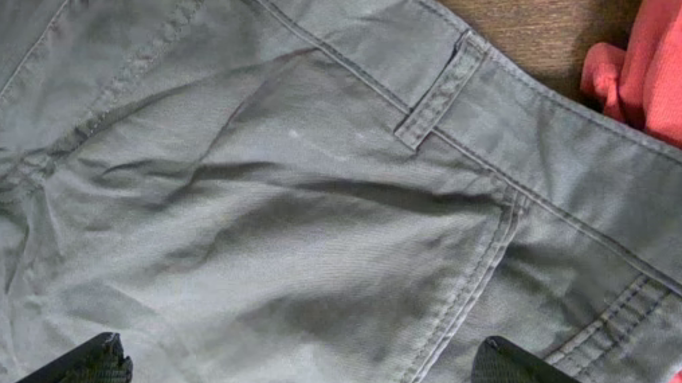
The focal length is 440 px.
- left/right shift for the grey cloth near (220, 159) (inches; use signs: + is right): -1.4
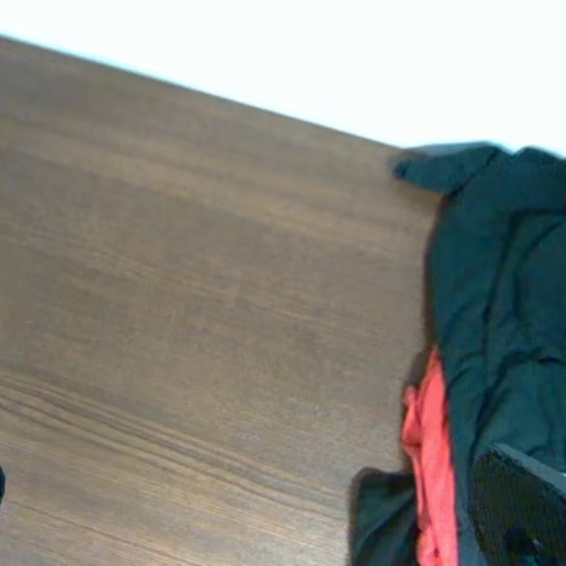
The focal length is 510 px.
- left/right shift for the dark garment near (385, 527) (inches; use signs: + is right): +5.3
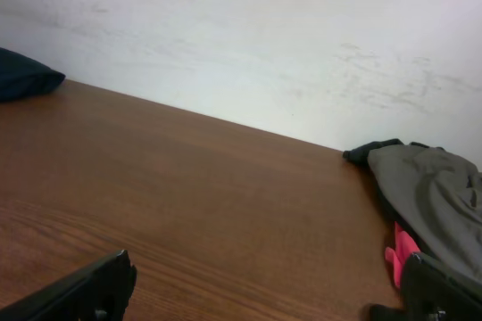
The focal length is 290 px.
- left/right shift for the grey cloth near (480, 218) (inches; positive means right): +11.2
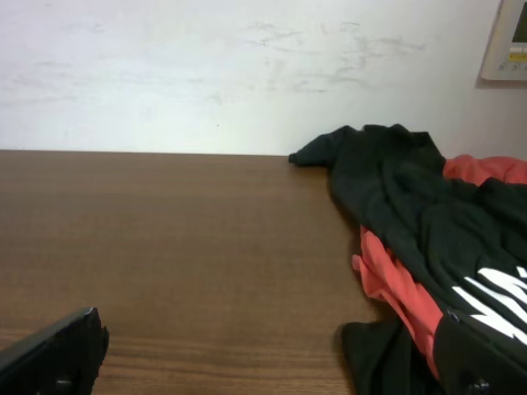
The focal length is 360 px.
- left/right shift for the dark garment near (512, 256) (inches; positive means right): +9.1
